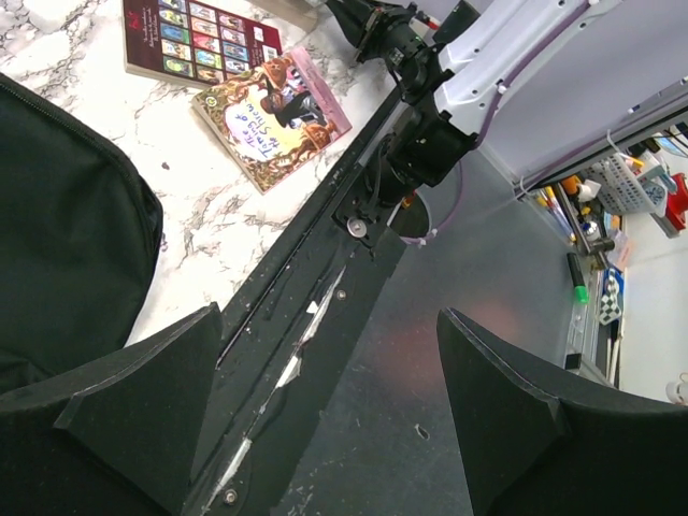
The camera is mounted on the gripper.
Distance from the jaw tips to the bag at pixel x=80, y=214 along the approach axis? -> 151mm
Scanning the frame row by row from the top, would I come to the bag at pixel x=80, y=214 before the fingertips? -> yes
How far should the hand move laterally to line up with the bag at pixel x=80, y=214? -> 197mm left
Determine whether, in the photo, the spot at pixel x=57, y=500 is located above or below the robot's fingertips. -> below
